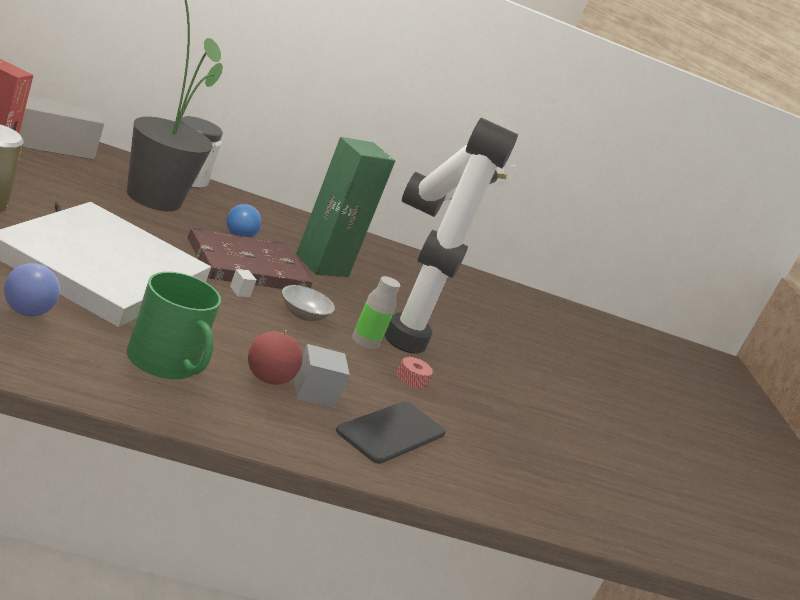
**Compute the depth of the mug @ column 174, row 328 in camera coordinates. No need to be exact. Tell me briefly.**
About 1.2 m.

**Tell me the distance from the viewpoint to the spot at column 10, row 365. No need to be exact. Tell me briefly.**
1.2 m, roughly.

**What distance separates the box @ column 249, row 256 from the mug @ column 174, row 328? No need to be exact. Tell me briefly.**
About 0.4 m apart.

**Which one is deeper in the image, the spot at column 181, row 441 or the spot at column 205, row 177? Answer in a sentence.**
The spot at column 205, row 177 is more distant.

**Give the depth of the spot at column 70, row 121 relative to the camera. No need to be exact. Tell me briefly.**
1.7 m or so.

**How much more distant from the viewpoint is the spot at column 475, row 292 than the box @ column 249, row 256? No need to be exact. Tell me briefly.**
Around 0.3 m, I think.

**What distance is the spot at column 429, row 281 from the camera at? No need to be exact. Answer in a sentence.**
It's roughly 1.5 m from the lens.

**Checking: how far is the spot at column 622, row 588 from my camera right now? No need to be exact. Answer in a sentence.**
I'd estimate 2.3 m.

